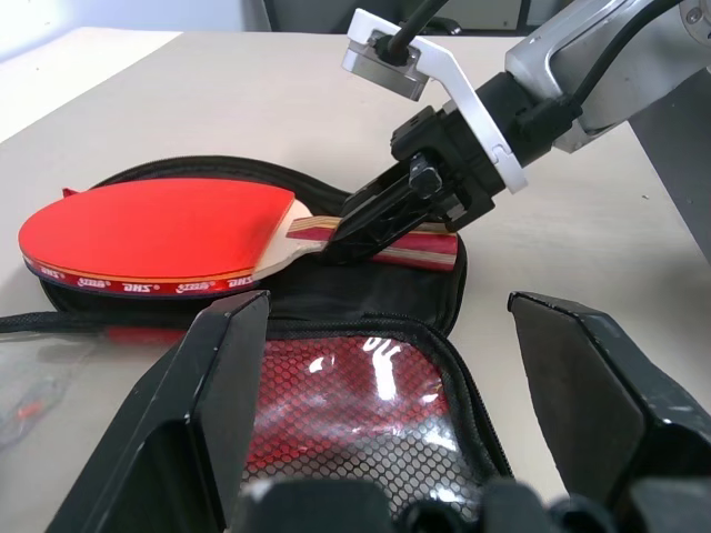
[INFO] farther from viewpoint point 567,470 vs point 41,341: point 41,341
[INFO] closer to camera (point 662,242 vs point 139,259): point 139,259
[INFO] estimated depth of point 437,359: 194 mm
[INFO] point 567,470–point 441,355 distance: 118 mm
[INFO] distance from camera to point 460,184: 213 mm
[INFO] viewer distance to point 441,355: 194 mm
